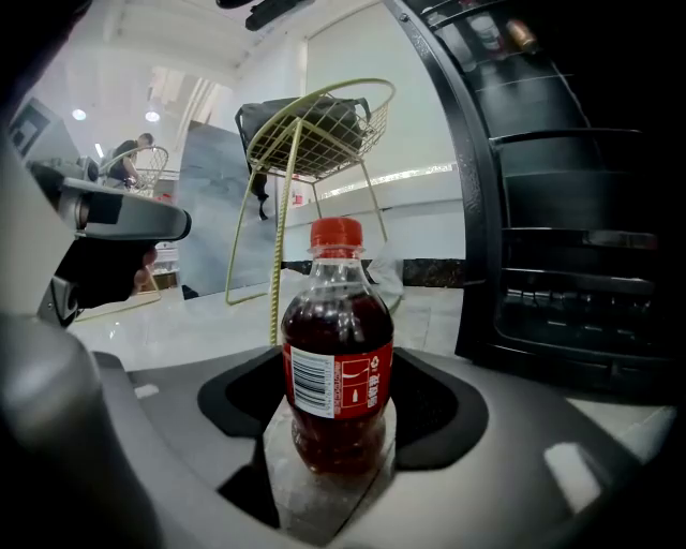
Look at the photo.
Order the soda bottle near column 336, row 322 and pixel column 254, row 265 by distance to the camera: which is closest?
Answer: the soda bottle near column 336, row 322
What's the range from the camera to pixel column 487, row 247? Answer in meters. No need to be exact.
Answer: approximately 0.12 meters
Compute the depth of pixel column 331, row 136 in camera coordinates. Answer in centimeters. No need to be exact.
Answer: approximately 34 centimeters
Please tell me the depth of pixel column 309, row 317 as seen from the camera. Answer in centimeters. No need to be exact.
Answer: approximately 8 centimeters
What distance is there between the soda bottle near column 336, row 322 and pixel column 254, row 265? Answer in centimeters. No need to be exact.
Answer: approximately 84 centimeters
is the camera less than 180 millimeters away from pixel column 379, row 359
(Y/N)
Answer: Y
